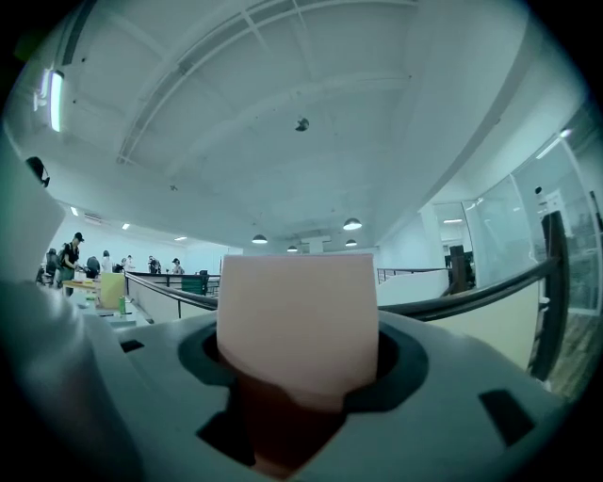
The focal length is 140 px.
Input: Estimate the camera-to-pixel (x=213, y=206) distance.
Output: About 4.12 m.
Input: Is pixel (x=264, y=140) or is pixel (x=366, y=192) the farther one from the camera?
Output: Pixel (x=366, y=192).
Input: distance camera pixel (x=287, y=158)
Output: About 2.78 m.
